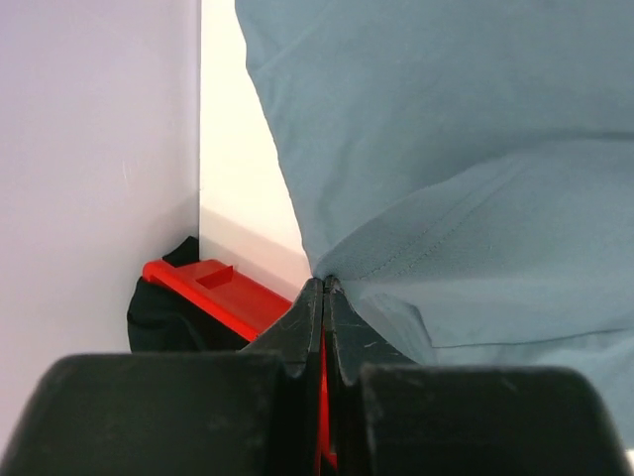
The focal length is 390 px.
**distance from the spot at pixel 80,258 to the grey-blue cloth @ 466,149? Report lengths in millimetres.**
353 millimeters.

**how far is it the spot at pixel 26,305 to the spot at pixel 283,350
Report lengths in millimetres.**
365 millimeters.

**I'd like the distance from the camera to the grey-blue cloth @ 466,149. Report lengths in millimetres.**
255 millimeters.

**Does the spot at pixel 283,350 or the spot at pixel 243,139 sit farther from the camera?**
The spot at pixel 243,139.

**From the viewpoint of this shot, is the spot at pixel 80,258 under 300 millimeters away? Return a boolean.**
False

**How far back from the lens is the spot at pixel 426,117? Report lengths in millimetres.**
264 millimeters.

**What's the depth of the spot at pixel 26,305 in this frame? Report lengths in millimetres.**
340 millimeters.

